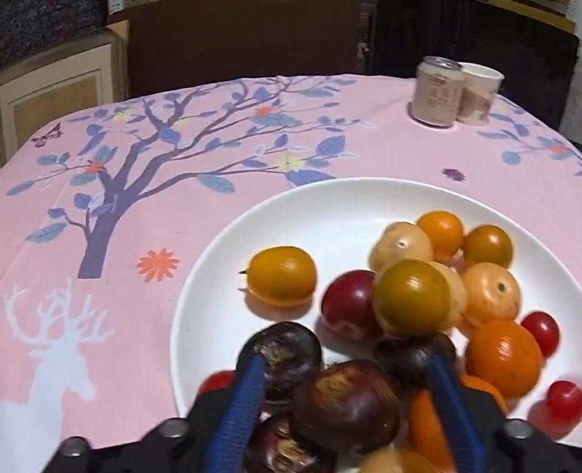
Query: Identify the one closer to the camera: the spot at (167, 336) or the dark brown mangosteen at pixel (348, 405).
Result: Of the spot at (167, 336) and the dark brown mangosteen at pixel (348, 405), the shallower in depth is the dark brown mangosteen at pixel (348, 405).
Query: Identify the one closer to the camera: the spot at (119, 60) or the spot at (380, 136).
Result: Of the spot at (119, 60) and the spot at (380, 136), the shallower in depth is the spot at (380, 136).
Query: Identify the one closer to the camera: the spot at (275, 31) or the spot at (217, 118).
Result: Of the spot at (275, 31) and the spot at (217, 118), the shallower in depth is the spot at (217, 118).
